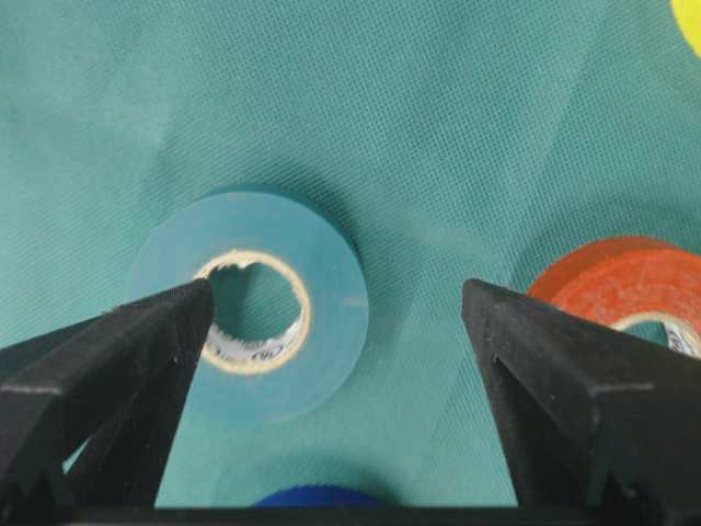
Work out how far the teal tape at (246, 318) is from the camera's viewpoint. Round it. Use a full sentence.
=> The camera is separated from the teal tape at (246, 318) by 22 cm.
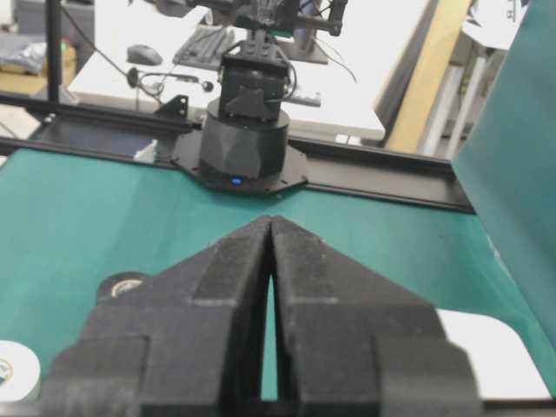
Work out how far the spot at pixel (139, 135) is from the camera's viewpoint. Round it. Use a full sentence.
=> The camera is separated from the spot at pixel (139, 135) by 91 cm.
